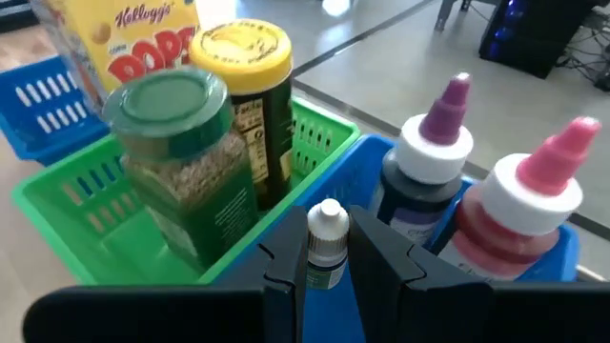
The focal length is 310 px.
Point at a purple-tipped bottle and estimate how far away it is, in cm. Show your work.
Pixel: (420, 182)
Opposite edges: (400, 133), (461, 170)
Size in the image = √((461 - 400)² + (170 - 133)²) = 71 px
True size ≈ 2.7 cm
Depth = focal length × true size / size in the image = 310 × 2.7 / 71 = 11.8 cm
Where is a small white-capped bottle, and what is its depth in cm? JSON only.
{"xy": [327, 215], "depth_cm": 9.4}
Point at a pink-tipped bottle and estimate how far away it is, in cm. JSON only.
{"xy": [513, 209], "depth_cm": 10.5}
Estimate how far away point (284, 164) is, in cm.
19.8
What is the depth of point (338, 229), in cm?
9.7
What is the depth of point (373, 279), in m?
0.075
